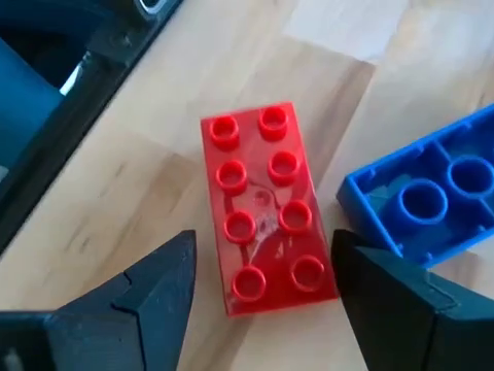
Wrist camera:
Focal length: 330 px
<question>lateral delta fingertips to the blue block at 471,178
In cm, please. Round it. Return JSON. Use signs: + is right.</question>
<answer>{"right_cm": 6}</answer>
